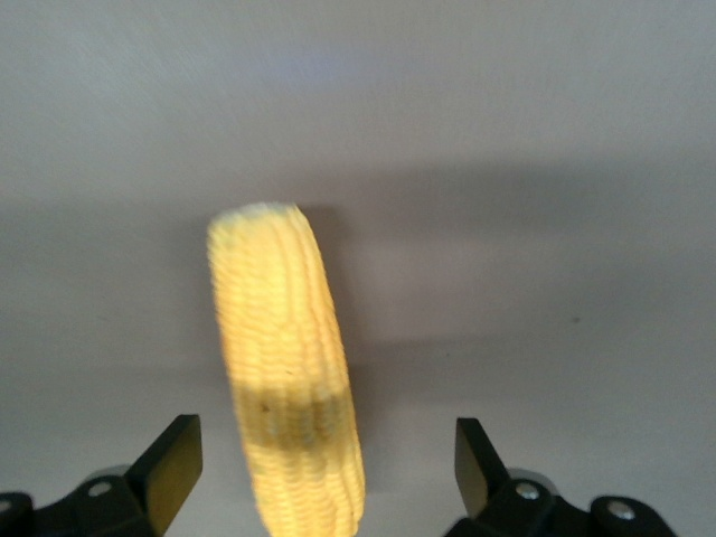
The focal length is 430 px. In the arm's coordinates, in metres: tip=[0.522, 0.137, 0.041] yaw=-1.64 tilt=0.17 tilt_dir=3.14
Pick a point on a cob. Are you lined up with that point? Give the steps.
Cob: at (289, 369)
Where the gripper would land: (333, 413)
Error right in the picture ≈ -0.015 m
Error up in the picture ≈ 0.021 m
Picture right, in the arm's axes = (cos(yaw), sin(yaw)) = (cos(-1.64), sin(-1.64)) = (-0.069, -0.998)
Picture up, in the arm's axes = (-sin(yaw), cos(yaw)) = (0.998, -0.069)
Move = error right × picture right + error up × picture up = -0.015 × (-0.069, -0.998) + 0.021 × (0.998, -0.069) = (0.022, 0.014) m
New position = tip + move = (0.522, 0.137) + (0.022, 0.014) = (0.544, 0.151) m
Length of the move = √(0.022² + 0.014²) = 0.026 m
Lined up (within 0.02 m)? 0.026 ≥ 0.02, so no
